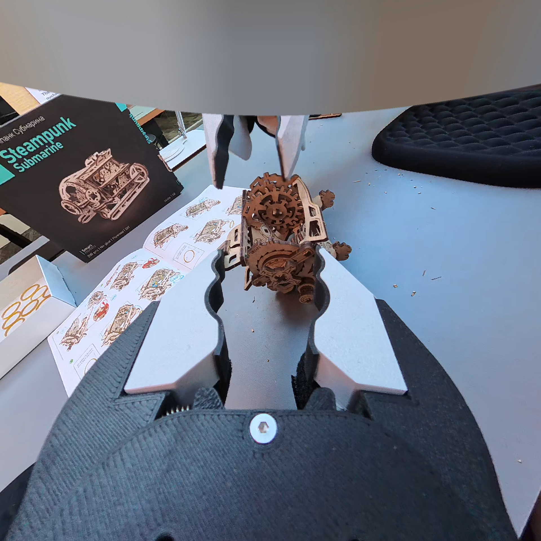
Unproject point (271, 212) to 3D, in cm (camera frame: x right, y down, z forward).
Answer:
(0.1, -4.7, 18.2)

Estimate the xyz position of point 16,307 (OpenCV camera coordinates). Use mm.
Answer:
(-390, 57, 349)

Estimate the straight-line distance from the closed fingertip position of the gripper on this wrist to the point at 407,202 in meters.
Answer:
0.153

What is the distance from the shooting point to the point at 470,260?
6.41 inches

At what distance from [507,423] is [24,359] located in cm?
43.5

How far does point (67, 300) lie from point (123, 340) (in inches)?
11.68

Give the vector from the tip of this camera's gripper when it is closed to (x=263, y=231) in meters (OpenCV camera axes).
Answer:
(-0.005, -0.017, 0.029)

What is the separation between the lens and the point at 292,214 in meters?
0.185

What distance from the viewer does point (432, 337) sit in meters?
0.143

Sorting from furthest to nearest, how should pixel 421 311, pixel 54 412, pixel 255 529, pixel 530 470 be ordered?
pixel 54 412 → pixel 421 311 → pixel 530 470 → pixel 255 529

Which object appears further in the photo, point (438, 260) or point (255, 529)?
point (438, 260)

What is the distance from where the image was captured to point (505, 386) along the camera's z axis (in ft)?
0.386

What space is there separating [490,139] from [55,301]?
484 mm

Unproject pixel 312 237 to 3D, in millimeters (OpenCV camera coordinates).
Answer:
(26, -21, 140)

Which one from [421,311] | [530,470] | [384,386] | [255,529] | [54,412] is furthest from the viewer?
[54,412]

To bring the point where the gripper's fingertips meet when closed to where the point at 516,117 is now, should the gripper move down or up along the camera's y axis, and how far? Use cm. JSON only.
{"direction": "up", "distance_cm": 12.5}

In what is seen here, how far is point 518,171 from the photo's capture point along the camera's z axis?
178mm

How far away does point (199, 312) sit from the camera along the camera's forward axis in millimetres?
86

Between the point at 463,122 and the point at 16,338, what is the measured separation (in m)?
0.532

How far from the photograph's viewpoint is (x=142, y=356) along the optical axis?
70 millimetres

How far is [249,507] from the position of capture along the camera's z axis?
4.0 cm

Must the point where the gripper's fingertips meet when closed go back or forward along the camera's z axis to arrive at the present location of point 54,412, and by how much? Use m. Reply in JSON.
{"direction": "forward", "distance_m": 0.053}

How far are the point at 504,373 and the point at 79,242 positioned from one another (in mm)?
477

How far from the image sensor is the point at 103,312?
260 mm

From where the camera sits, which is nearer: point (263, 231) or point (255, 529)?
point (255, 529)

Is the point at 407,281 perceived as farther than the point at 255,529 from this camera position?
Yes

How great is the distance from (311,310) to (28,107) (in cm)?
51.8
